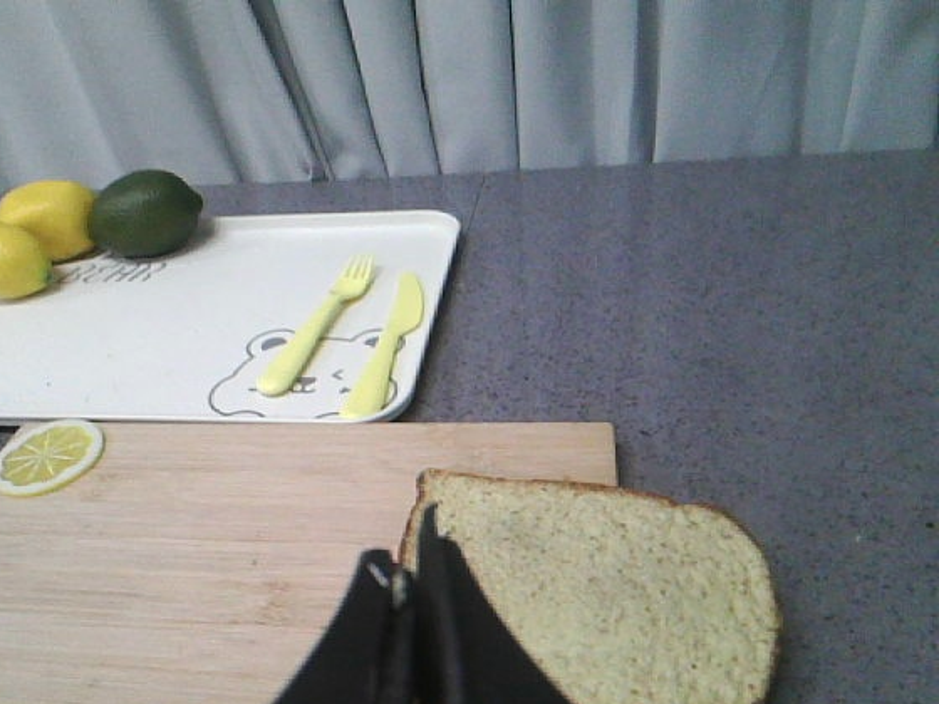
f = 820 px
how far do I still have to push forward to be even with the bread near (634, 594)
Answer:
approximately 16.4 centimeters
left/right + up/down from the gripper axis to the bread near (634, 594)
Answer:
8.4 centimeters right / 11.1 centimeters down
